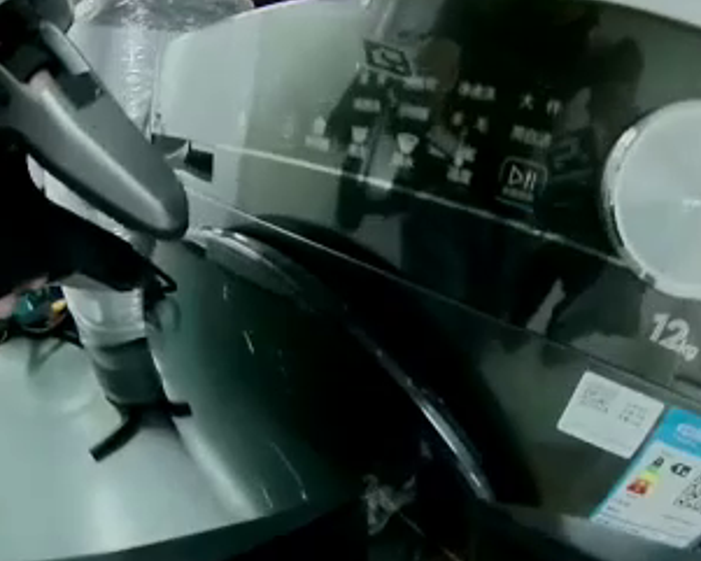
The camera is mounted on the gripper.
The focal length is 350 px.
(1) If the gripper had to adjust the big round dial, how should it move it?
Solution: Grip its rim and turn gently
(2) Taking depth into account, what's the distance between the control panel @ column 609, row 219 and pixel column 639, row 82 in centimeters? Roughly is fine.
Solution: 5 centimetres
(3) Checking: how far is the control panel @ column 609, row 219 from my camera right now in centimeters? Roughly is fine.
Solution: 9 centimetres
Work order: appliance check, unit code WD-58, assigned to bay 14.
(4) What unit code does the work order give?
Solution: WD-58
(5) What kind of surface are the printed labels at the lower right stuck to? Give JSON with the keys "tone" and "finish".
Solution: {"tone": "dark", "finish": "glossy"}
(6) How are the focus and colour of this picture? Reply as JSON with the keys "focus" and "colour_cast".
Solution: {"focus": "soft and blurry", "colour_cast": "greenish"}
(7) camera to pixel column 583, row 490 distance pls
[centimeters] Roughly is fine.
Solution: 13 centimetres
